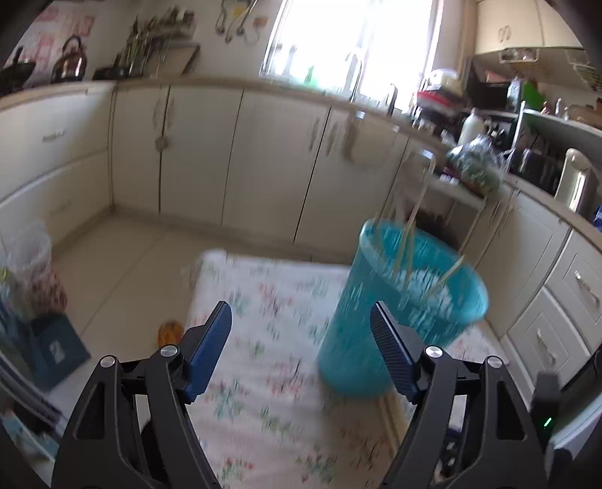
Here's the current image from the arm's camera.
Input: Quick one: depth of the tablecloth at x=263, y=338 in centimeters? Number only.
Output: 25.1
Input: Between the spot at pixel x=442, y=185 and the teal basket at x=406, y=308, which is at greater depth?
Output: spot at pixel x=442, y=185
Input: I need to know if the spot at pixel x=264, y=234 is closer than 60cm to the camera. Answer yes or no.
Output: no
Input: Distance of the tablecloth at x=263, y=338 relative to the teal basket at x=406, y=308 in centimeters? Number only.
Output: 17.6
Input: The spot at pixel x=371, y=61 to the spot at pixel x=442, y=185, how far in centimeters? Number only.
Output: 110.5
